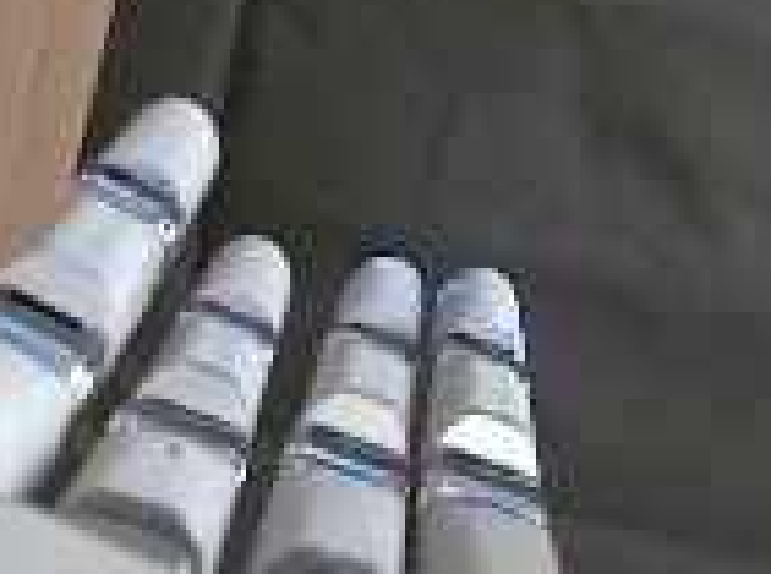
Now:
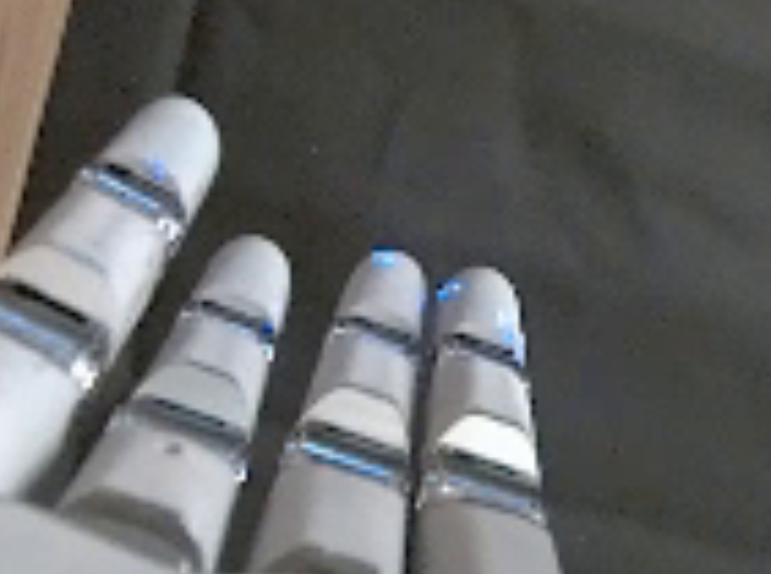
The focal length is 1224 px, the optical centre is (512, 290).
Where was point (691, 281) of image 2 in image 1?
[766, 286]
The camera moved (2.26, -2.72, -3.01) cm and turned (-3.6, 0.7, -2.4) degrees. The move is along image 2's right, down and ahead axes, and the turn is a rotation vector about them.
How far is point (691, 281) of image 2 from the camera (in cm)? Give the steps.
Same point in image 1: (766, 286)
Lens distortion: small
Without the rotation = (766, 286) rotated by (3.6, -0.7, 2.4) degrees = (752, 219)
Disparity in y = 219 - 281 = -62 px
Pixels from centre = 219 - 290 = -71 px
Depth = (focal length * move down - pixels from centre * move ahead) / disparity = (1224 * (-2.72) - (-71) * (-3.01)) / (-62) = (-3329.28 - 213.71) / (-62) = -3542.99 / (-62) = 57.1 cm
